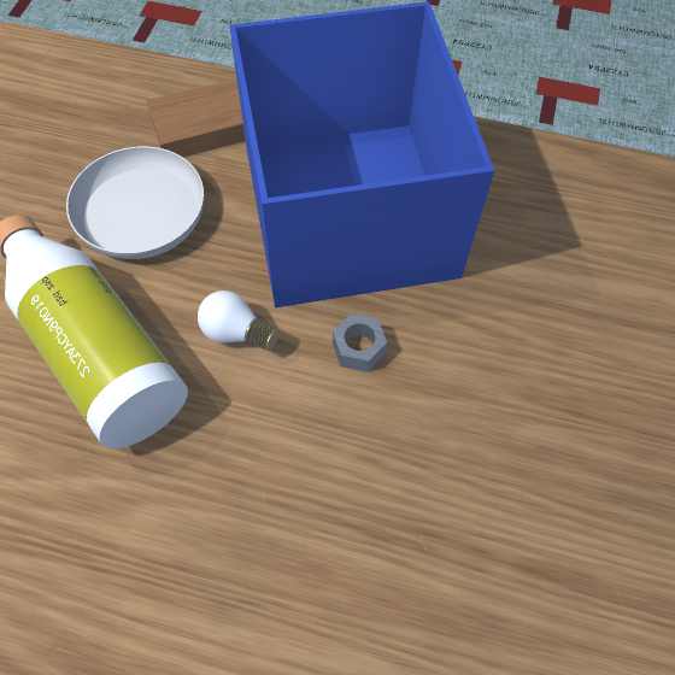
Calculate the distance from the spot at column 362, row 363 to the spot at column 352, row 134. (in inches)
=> 8 inches
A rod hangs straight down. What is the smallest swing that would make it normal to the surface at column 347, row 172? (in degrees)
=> 0°
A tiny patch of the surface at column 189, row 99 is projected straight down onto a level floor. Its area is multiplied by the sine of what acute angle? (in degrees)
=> 90°
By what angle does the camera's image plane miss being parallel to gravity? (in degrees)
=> 62°
